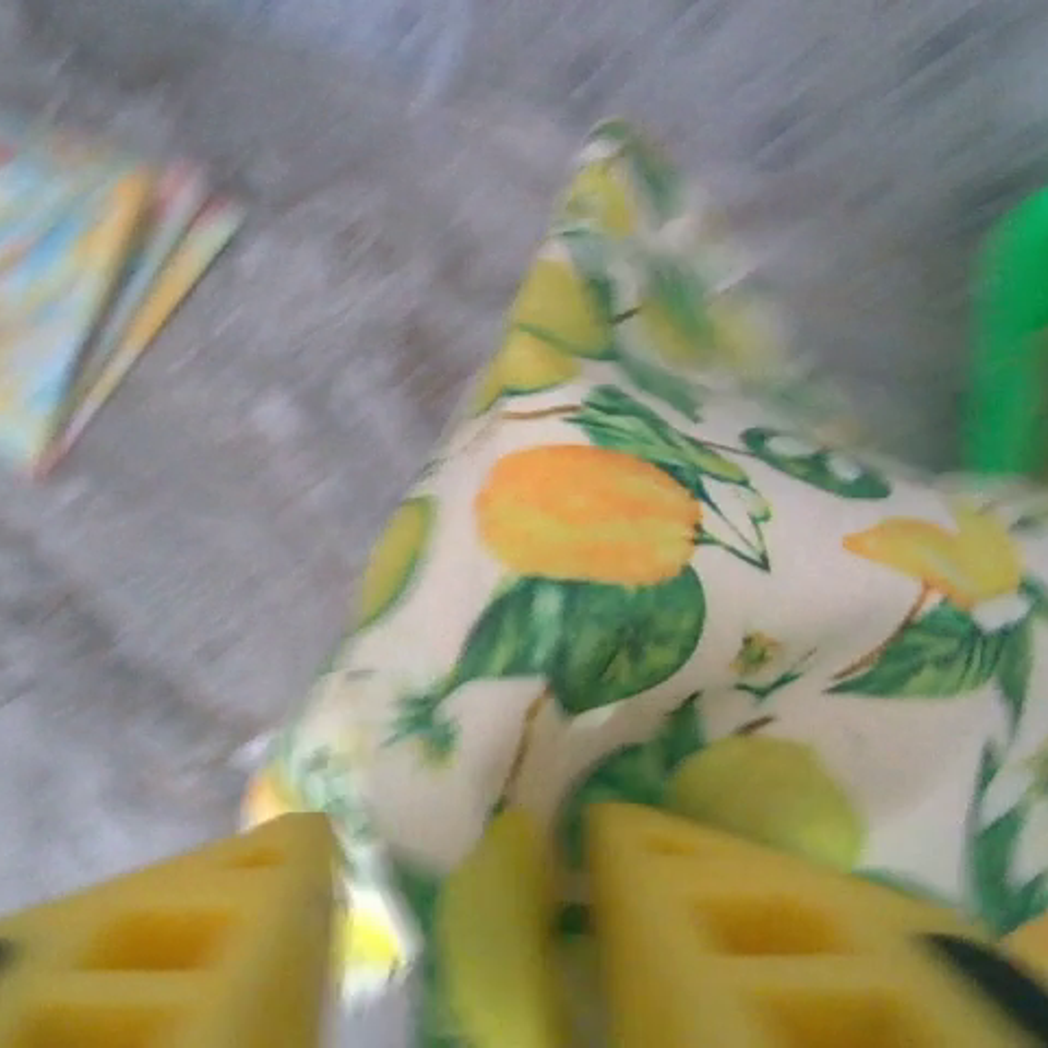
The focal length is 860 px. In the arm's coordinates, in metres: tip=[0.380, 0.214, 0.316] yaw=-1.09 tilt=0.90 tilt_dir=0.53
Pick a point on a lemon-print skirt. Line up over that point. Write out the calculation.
Lemon-print skirt: pixel (636, 642)
Going straight down, the gripper lands at: (508, 919)
Gap right in the image ≈ 0.020 m
Gap up in the image ≈ 0.021 m
Image right, in the arm's axes = (cos(yaw), sin(yaw)) = (cos(-1.09), sin(-1.09)) = (0.462, -0.887)
Image up, in the arm's axes = (-sin(yaw), cos(yaw)) = (0.887, 0.462)
Move = gap right × image right + gap up × image up = 0.020 × (0.462, -0.887) + 0.021 × (0.887, 0.462) = (0.028, -0.008) m
New position = tip + move = (0.380, 0.214) + (0.028, -0.008) = (0.408, 0.206) m
Length of the move = √(0.028² + (-0.008)²) = 0.029 m
Lined up before the move (within 0.02 m)? 0.029 ≥ 0.02, so no
